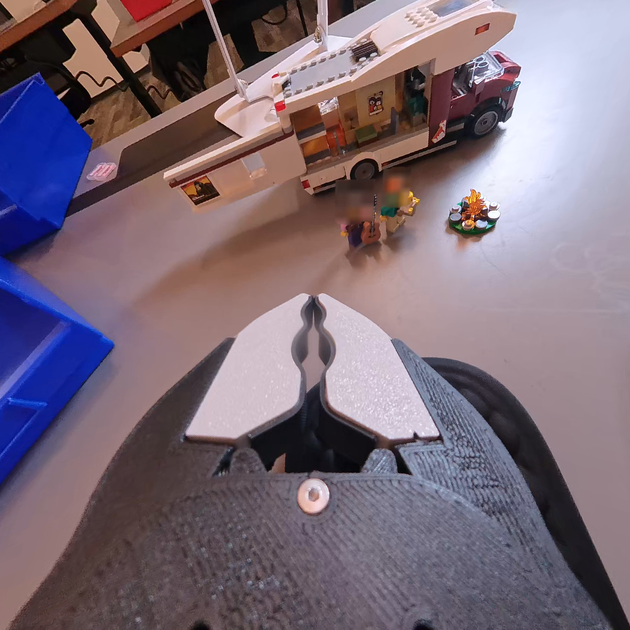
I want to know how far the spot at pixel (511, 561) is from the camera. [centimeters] about 4.2 centimeters
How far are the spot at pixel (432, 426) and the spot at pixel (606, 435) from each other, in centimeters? about 12.4 centimeters
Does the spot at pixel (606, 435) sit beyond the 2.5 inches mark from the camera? yes
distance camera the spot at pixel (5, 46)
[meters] about 1.043 meters
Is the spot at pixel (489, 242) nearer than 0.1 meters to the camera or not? no
